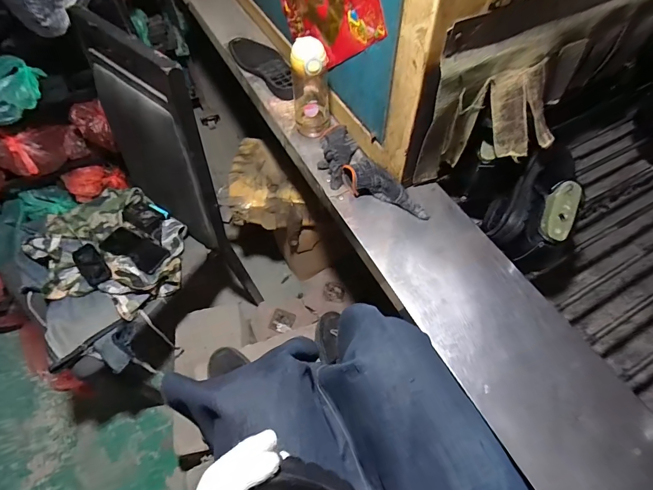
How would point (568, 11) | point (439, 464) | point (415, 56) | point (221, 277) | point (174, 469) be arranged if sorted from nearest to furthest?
point (439, 464) < point (415, 56) < point (568, 11) < point (174, 469) < point (221, 277)

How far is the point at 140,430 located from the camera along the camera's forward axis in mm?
1123

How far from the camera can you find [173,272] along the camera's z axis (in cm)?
91.4

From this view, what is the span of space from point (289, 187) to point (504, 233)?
2.099 feet

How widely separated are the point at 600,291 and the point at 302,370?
734 millimetres

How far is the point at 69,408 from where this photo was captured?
1198 millimetres

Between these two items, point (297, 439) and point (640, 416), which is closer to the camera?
point (297, 439)

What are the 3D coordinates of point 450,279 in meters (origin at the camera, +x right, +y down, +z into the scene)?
(0.215, 0.060, 0.633)

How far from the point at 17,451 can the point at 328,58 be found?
1.474 metres

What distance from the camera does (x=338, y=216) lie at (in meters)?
0.720

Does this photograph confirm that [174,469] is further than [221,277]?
No

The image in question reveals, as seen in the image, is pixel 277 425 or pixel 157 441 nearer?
pixel 277 425

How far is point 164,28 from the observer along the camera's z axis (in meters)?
1.627

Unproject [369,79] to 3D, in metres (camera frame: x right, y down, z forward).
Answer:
(0.076, -0.291, 0.641)

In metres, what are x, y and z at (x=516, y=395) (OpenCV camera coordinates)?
(0.273, 0.216, 0.524)

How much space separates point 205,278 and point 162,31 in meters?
1.147

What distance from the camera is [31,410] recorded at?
1.205 m

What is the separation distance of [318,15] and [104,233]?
754 mm

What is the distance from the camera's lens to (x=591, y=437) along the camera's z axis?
0.495 meters

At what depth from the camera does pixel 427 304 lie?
0.608 m

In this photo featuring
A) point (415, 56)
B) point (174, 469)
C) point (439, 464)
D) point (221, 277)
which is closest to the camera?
point (439, 464)

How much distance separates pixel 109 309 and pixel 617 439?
979 millimetres

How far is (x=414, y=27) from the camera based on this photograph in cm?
47.9
